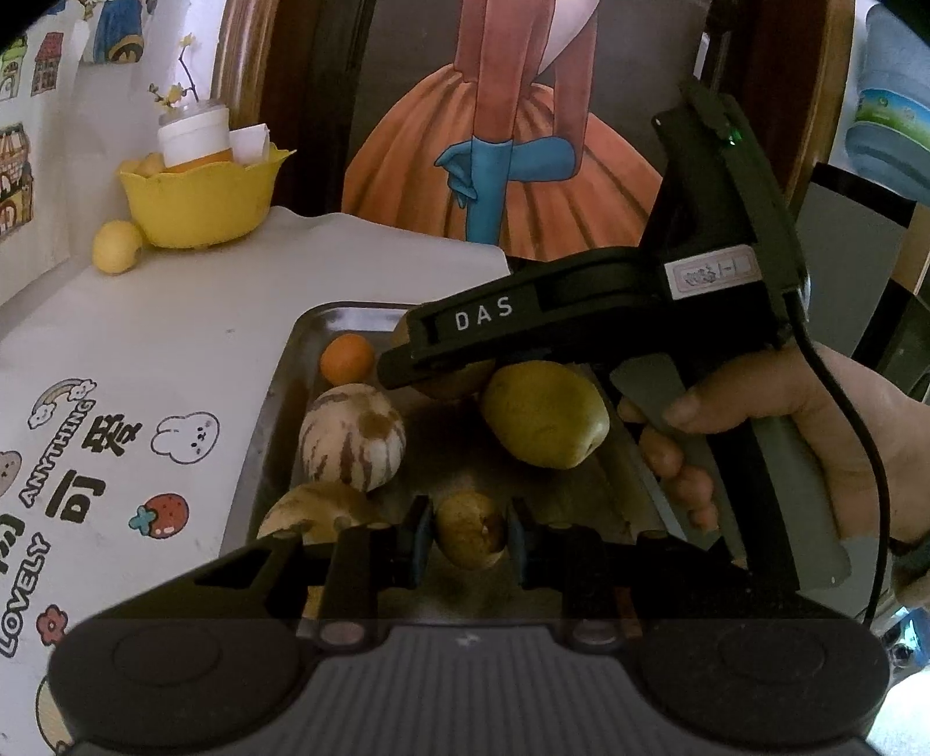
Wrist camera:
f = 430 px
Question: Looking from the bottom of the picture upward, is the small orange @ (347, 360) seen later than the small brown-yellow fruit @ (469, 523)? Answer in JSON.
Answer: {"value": "yes"}

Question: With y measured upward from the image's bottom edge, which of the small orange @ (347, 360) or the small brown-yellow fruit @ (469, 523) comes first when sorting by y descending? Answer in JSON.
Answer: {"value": "the small orange"}

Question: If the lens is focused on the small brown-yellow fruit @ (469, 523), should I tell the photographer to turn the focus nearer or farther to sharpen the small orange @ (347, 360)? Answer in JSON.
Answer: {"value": "farther"}

